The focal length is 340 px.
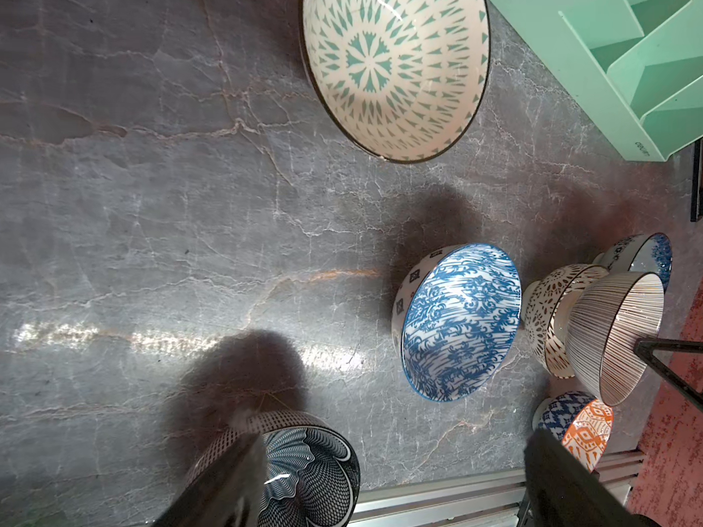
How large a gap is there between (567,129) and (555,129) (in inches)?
0.75

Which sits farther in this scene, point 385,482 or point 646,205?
point 646,205

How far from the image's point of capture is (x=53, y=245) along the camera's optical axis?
18.8 centimetres

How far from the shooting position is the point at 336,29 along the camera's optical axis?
0.669ft

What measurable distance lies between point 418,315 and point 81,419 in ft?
0.733

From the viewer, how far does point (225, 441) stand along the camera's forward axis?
20.9cm

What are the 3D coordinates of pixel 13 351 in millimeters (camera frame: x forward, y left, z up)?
(193, 167, -41)

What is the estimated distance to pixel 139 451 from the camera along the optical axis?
229mm

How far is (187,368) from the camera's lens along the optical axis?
0.228 metres

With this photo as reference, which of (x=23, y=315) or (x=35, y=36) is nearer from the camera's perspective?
(x=35, y=36)

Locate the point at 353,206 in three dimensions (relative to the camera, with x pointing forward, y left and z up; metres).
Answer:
(0.247, -0.003, 0.039)

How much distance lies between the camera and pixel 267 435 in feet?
0.649

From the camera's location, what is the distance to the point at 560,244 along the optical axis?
0.359m

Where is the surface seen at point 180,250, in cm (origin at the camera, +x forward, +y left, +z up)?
(21.0, 9.7, 0.7)

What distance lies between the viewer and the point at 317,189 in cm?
23.5

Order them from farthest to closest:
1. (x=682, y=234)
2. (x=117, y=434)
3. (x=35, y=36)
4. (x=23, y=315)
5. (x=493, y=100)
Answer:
(x=682, y=234)
(x=493, y=100)
(x=117, y=434)
(x=23, y=315)
(x=35, y=36)

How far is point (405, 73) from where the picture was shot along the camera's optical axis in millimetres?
227

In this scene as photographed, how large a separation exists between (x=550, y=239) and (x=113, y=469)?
1.336ft

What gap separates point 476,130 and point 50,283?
29.5cm

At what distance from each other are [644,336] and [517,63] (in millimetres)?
271

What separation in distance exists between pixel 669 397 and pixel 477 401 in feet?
1.916

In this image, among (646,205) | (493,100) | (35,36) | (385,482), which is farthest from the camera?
(646,205)

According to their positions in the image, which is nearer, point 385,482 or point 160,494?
point 160,494
